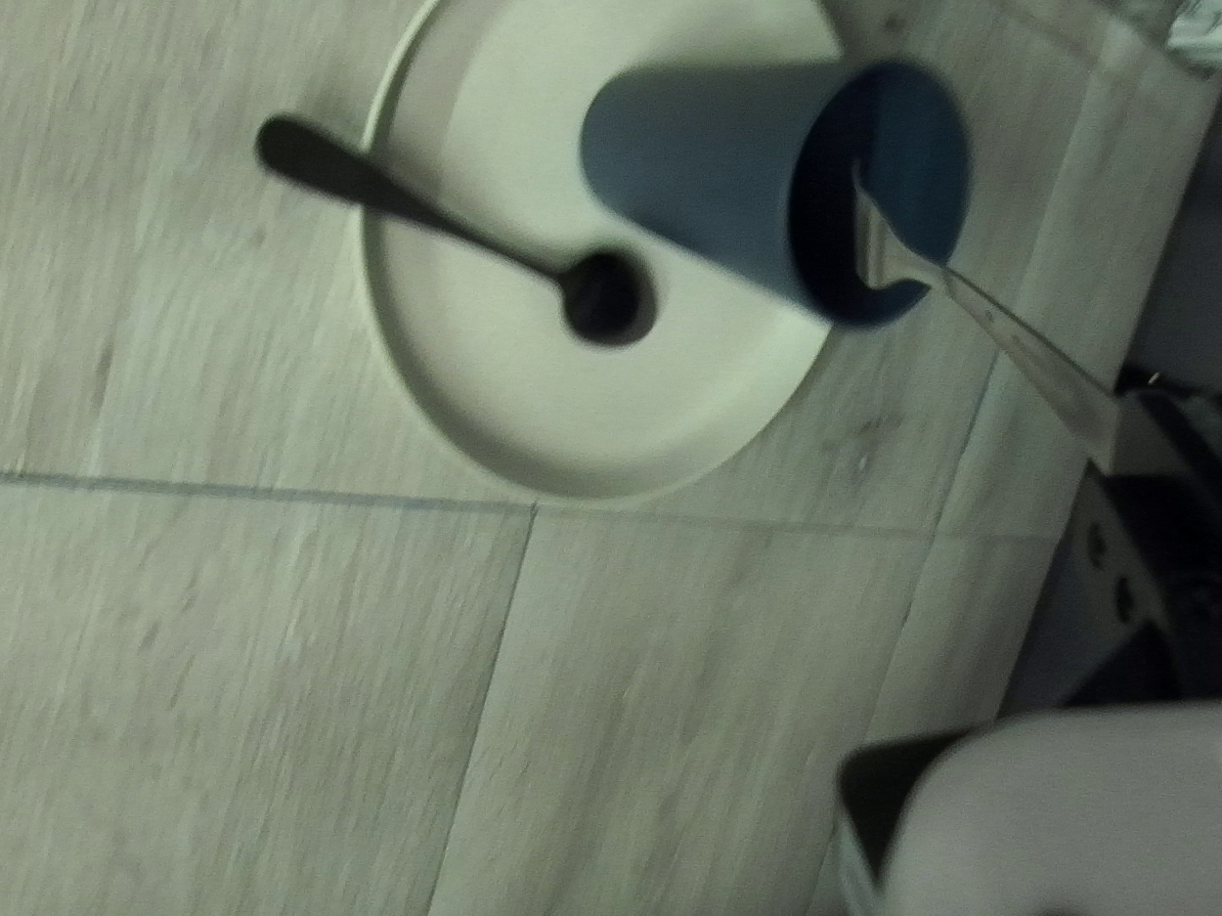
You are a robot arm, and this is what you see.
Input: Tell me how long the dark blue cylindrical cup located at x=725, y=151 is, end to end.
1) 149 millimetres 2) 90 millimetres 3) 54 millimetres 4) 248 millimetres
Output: 1)
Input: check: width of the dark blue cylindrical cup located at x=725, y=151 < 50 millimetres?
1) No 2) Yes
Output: 1)
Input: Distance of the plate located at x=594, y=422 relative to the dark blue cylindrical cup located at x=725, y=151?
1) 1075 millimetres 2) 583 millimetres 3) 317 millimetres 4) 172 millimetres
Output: 4)
